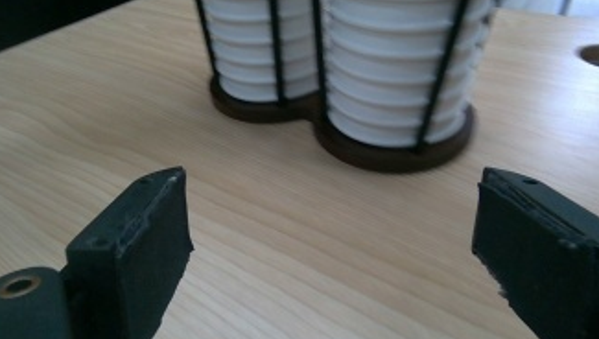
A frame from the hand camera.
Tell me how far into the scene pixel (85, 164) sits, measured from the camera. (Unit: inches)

roughly 10.6 inches

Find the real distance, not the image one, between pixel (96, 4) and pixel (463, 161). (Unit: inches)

roughly 49.8 inches

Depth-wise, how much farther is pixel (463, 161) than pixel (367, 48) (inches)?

roughly 1.6 inches

